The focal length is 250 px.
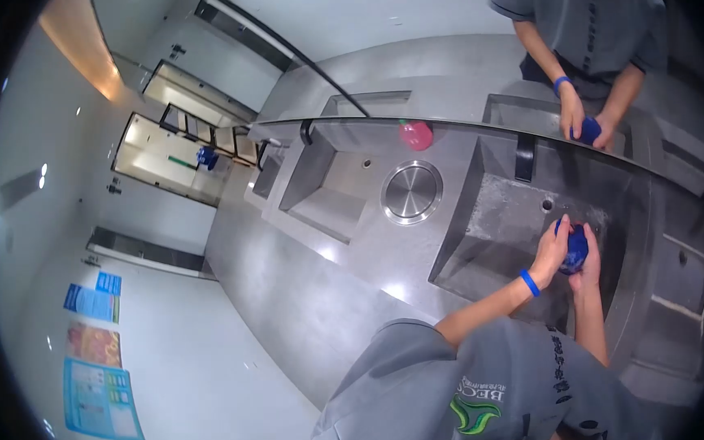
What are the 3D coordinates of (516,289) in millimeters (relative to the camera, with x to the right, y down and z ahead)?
(262, 113, 327)

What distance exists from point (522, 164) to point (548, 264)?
23.1 cm

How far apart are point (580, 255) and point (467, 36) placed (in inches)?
88.10

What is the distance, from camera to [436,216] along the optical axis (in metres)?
0.656

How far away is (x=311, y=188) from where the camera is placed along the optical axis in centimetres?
122.8

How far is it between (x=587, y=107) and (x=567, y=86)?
0.546 feet

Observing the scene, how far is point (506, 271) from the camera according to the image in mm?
610

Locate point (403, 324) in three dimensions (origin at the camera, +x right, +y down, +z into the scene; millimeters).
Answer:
(69, 145, 320)

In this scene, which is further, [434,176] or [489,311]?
[434,176]

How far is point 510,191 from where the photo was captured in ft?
2.274

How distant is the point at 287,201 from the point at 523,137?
0.990 metres

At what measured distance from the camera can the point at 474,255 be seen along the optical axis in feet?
2.251

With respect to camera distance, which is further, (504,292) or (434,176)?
(434,176)

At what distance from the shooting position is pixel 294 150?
1.173 meters

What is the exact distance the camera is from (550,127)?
0.553 meters

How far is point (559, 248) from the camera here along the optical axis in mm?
307

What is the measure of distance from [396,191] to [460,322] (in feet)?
1.577

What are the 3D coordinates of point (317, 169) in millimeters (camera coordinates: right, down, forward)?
(-174, -250, 1221)

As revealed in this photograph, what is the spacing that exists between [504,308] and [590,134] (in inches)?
15.53

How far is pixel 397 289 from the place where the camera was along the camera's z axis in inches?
27.63
